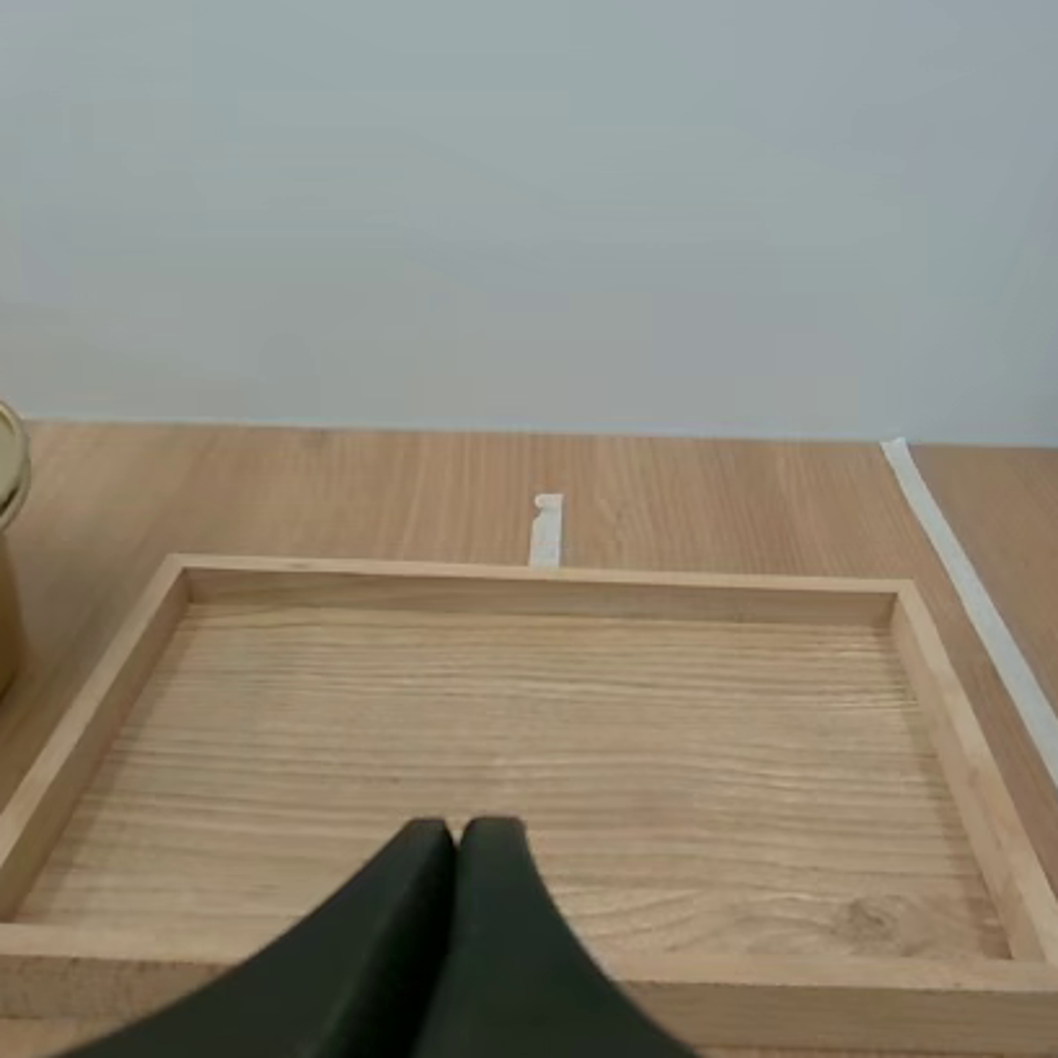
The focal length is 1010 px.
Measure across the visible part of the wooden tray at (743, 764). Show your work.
Real size ≈ 25.9 cm
Edges: (22, 783), (1018, 821)
Size in pixels = √((1018 − 22)² + (821 − 783)²) = 997 px
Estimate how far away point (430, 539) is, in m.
0.40
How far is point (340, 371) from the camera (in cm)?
46.4
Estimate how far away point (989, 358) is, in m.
0.45
